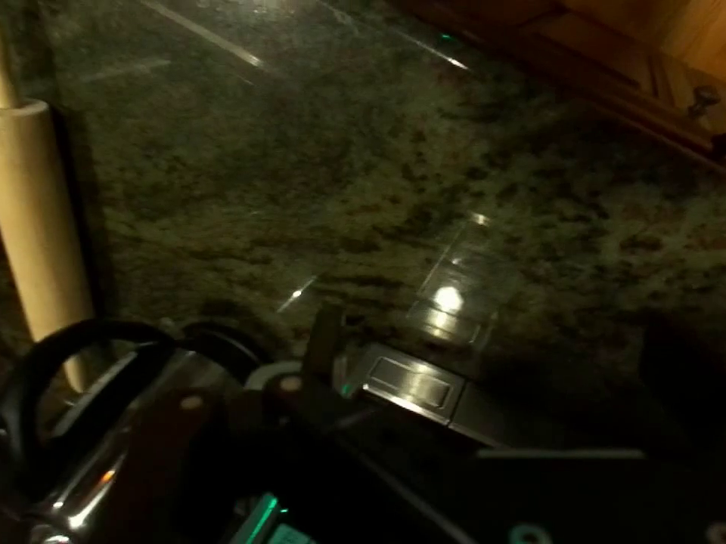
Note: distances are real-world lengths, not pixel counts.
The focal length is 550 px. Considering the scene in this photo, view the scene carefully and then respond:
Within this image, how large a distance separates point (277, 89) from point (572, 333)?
30.2 centimetres

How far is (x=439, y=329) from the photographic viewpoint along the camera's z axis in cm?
48.7

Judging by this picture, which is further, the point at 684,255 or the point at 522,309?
the point at 522,309

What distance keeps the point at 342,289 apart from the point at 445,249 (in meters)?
0.109

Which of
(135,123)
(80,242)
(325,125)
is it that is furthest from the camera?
(80,242)

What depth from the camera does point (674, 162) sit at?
35.6cm

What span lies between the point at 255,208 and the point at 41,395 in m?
0.229

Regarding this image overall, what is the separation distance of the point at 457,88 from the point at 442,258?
0.444 feet

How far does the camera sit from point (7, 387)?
44.5 cm

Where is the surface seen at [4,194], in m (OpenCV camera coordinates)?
(-0.333, -0.072, 0.532)

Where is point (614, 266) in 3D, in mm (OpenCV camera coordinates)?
(186, -4, 403)

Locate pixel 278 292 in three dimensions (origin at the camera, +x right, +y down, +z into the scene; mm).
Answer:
(-80, 20, 535)

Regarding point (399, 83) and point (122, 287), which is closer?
point (399, 83)

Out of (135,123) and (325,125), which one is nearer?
(325,125)

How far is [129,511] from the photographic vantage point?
0.272 feet

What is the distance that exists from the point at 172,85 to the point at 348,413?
0.434m

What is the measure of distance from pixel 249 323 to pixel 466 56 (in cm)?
33.8

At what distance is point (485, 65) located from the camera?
0.368 metres

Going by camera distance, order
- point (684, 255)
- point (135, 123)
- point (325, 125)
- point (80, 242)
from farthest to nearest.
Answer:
point (80, 242) → point (135, 123) → point (325, 125) → point (684, 255)

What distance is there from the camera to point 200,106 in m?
0.466

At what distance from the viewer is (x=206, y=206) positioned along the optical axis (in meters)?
0.518

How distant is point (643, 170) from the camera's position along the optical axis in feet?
1.196

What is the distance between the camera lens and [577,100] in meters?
0.360
